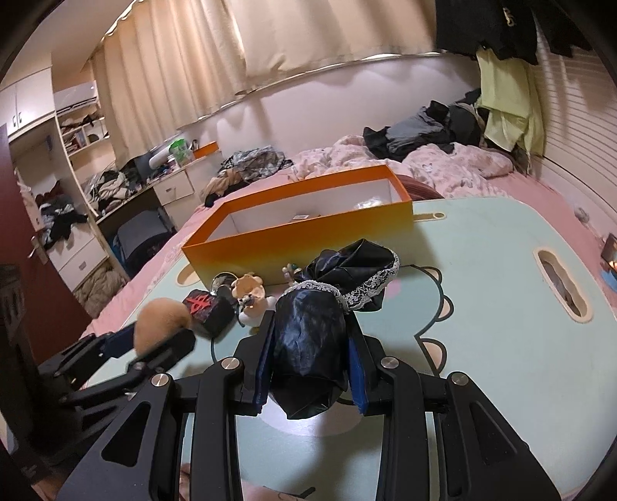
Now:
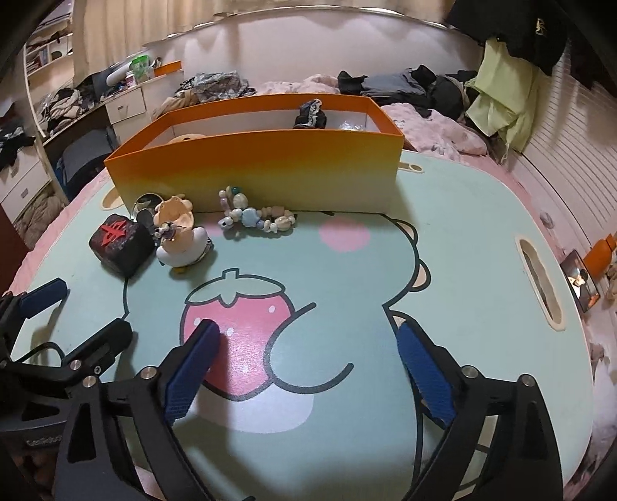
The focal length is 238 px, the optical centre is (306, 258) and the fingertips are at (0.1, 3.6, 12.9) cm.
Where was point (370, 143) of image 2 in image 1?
[387, 213]
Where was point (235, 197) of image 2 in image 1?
[295, 271]
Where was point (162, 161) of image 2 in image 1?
[233, 249]
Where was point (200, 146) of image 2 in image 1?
[263, 235]
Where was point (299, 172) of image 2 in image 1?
[340, 246]
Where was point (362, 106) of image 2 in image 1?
[383, 173]
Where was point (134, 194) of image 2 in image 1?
[211, 274]
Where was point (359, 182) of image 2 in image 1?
[386, 244]
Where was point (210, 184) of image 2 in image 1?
[272, 262]
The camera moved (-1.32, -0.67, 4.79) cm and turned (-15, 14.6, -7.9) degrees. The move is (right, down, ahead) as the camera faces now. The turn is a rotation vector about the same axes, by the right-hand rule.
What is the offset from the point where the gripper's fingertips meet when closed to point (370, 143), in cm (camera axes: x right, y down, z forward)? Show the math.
In image 1: (387, 213)
Lens distortion: large, but it has little effect on this depth
Without the rotation = (387, 213) rotated by (15, -14.6, 7.9) degrees = (337, 156)
Parallax in x = 337 - 370 = -33 px
Pixels from centre = 337 - 306 = 31 px
Depth = (focal length · move right - pixels from centre · move ahead) / parallax = (238 · (-1.32) - 31 · 4.79) / (-33) = (-314.16 - 148.49) / (-33) = -462.65 / (-33) = 14.0 cm
Right of the camera ≈ 4.2 cm
Down from the camera ≈ -7.6 cm
Offset = (right, down, depth) - fingertips = (4.2, -7.6, 14.0) - (0.1, 3.6, 12.9) = (4.1, -11.2, 1.1) cm
Would the fingertips close on that exact spot? no
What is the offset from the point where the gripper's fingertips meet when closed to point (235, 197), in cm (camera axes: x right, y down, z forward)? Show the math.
In image 1: (295, 271)
Lens distortion: small
Without the rotation = (295, 271) rotated by (15, -14.6, 7.9) degrees = (234, 201)
Parallax in y = 201 - 197 = 4 px, too small to triangulate
Depth by eye ≈ 15.5 cm
Right of the camera ≈ -4.9 cm
Down from the camera ≈ -4.2 cm
Offset = (right, down, depth) - fingertips = (-4.9, -4.2, 15.5) - (0.1, 3.6, 12.9) = (-5.0, -7.8, 2.6) cm
Would the fingertips close on that exact spot? no
